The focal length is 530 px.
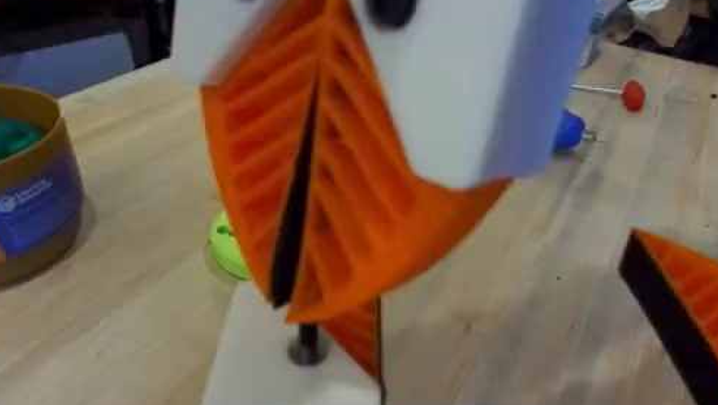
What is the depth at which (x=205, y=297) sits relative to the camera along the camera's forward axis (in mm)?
384

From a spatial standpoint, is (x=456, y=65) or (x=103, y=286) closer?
(x=456, y=65)

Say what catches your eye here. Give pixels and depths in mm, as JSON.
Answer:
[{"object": "red knob", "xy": [627, 96], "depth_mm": 671}, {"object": "small dark screw", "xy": [304, 342], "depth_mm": 131}, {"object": "holder", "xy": [257, 385], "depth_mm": 122}]

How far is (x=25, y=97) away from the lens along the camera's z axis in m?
0.417

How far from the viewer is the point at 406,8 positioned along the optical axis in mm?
105

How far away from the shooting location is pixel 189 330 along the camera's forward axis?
1.175ft

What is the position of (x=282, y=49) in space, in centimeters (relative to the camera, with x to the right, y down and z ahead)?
(-1.9, -3.9, 13.8)

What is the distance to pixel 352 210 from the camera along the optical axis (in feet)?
0.435

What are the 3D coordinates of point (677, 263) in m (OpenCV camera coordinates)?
(0.090, 0.017, 0.147)

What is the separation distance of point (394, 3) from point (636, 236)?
0.106m

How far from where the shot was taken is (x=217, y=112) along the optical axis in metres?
0.153

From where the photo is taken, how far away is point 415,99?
4.15 inches

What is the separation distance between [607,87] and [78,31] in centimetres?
134.4

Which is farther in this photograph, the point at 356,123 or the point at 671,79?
the point at 671,79

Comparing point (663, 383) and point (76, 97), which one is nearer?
point (663, 383)

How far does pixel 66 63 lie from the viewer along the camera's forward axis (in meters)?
1.451

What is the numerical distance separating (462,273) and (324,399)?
308mm

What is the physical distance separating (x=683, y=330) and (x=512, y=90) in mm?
84
